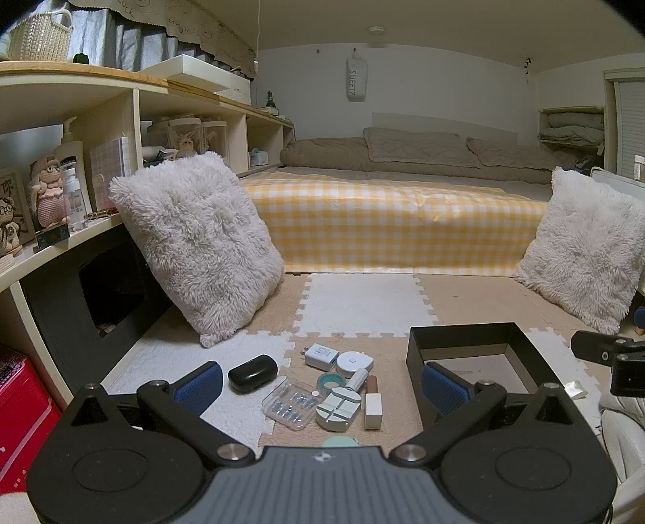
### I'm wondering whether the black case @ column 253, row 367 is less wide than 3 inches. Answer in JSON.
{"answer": true}

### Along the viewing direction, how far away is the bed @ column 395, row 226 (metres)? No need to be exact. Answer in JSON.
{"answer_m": 0.73}

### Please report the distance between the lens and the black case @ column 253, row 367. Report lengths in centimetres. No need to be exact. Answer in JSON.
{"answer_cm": 44}

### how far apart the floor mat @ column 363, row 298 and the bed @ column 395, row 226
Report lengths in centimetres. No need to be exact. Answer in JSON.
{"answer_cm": 21}

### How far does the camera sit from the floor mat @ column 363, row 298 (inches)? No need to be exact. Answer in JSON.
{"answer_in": 27}

